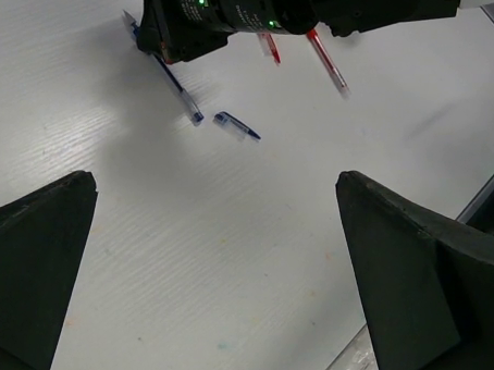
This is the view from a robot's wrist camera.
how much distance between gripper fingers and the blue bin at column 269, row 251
can't see any blue bin
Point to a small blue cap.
column 236, row 125
